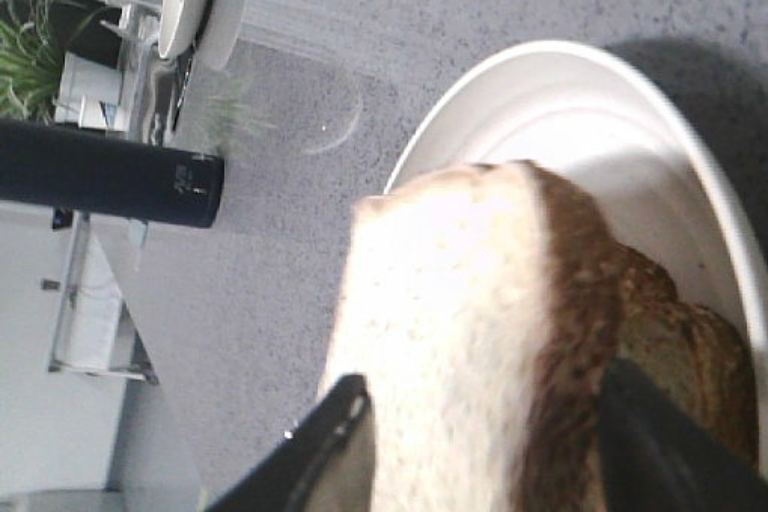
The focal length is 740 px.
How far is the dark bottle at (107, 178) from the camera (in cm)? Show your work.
Real size ≈ 6.5 cm
Endpoints: (102, 213), (113, 138)
Size in the image = √((113 - 102)² + (213 - 138)²) = 76 px
Depth = focal length · real size / size in the image = 740 · 6.5 / 76 = 63.3 cm
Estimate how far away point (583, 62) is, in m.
0.187
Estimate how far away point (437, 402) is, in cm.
16.5
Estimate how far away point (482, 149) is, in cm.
25.3
